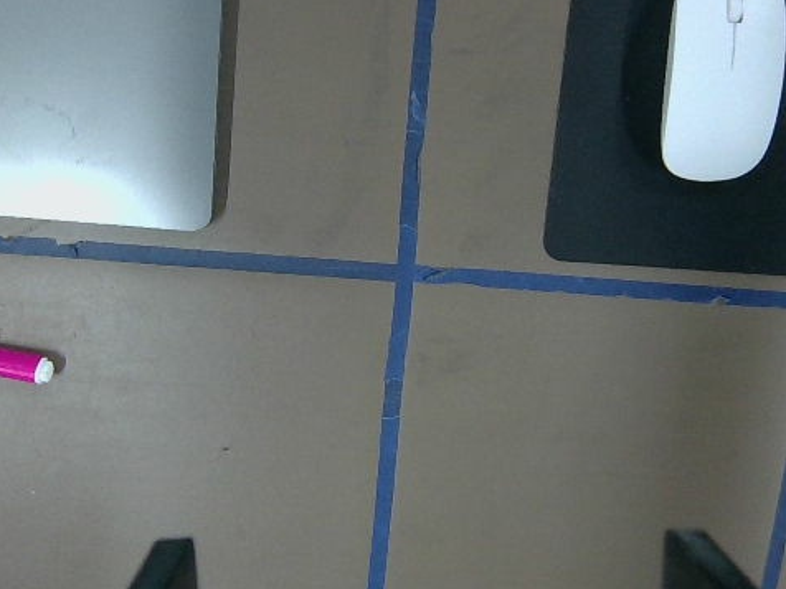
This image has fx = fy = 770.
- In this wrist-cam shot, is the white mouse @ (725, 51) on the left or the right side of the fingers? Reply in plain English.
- Looks like right.
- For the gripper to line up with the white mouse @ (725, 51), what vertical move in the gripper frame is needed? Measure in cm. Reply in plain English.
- Target offset 14.4 cm up.
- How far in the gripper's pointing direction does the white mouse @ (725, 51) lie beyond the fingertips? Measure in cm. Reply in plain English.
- Estimated 23.9 cm.
